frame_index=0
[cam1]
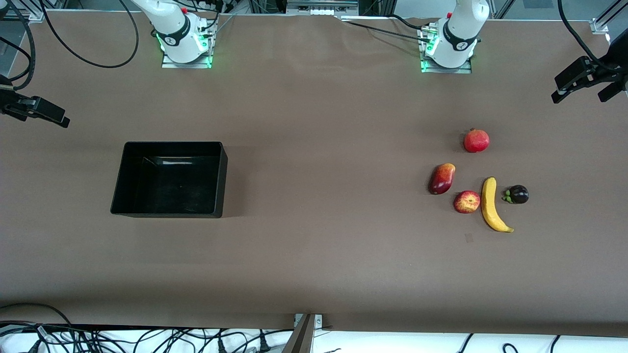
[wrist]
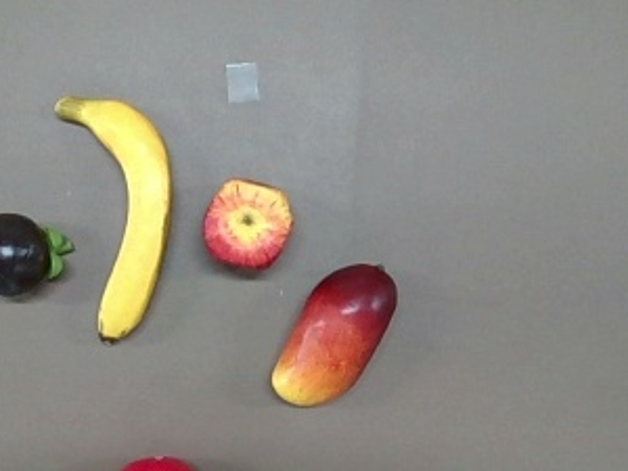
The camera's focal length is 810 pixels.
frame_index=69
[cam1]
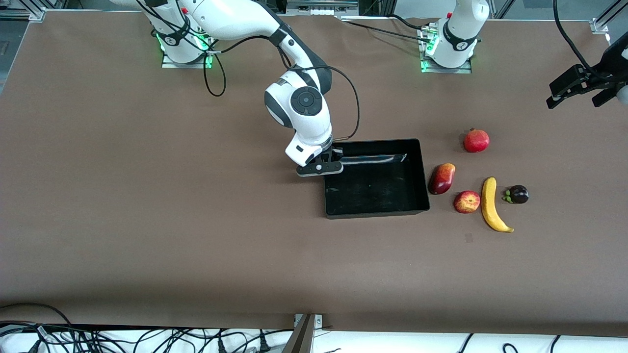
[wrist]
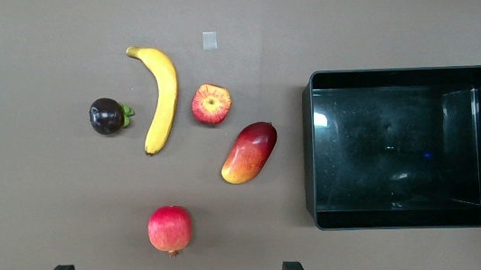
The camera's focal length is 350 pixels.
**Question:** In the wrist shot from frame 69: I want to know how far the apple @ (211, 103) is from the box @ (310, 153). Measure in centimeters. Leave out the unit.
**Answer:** 18.0

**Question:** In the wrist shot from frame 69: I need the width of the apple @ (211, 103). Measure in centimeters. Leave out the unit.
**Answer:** 6.3

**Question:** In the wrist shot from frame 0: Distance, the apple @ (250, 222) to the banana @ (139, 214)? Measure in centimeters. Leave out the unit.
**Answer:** 8.6

